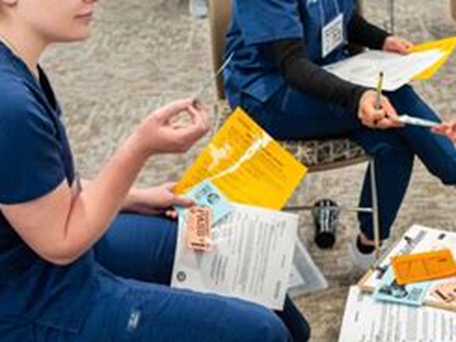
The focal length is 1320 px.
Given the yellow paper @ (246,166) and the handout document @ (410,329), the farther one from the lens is the yellow paper.
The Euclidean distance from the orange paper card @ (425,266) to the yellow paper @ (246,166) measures 0.5 m.
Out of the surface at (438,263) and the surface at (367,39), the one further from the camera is the surface at (367,39).
